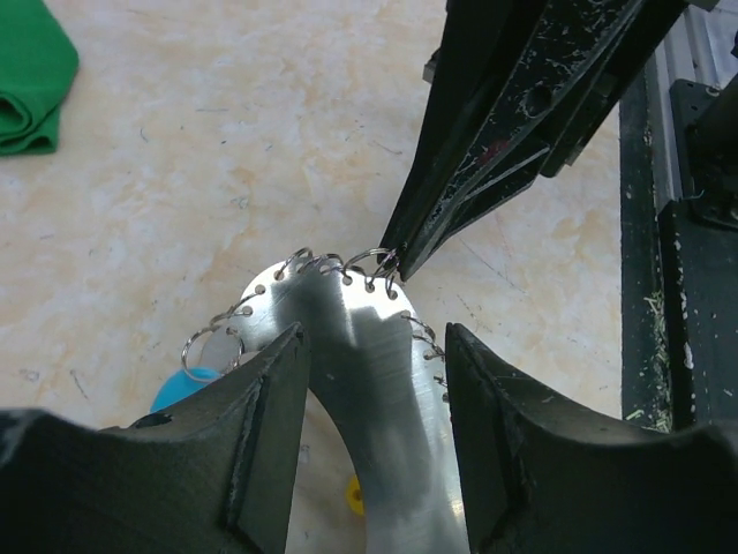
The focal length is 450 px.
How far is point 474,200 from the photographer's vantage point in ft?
0.631

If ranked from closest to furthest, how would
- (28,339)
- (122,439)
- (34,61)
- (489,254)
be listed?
(122,439) → (28,339) → (489,254) → (34,61)

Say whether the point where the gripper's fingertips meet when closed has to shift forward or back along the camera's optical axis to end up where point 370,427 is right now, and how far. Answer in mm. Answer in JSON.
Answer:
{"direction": "forward", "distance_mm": 24}

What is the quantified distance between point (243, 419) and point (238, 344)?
0.099 metres

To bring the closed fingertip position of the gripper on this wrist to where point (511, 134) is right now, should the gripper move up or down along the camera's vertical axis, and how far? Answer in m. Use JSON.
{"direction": "up", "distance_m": 0.065}

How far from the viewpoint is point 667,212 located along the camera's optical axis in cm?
35.9

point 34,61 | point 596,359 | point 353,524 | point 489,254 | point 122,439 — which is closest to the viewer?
point 122,439

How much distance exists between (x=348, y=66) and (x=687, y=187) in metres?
0.308

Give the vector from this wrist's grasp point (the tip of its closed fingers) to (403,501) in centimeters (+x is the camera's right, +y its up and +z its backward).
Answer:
(1.0, -6.4, -1.8)

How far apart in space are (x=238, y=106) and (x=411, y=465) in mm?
308

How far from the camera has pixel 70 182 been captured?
0.298 m

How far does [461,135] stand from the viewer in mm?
153

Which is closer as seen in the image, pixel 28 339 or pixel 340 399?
pixel 340 399

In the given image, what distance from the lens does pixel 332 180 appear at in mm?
328

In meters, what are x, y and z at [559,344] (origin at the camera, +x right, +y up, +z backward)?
(0.114, -0.041, -0.277)

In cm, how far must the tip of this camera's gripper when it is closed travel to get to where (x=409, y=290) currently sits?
13.7

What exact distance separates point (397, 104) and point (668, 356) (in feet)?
0.927

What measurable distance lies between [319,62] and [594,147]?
25.5cm

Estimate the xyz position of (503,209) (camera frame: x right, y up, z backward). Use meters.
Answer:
(0.095, 0.051, -0.334)

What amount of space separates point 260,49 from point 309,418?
338 mm

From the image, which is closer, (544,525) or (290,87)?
(544,525)

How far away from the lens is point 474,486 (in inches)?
3.95

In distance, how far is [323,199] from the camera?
317mm

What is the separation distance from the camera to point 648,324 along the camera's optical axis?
313mm

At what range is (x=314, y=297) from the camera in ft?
0.577

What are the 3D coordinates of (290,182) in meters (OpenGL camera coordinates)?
(-0.061, 0.068, -0.322)
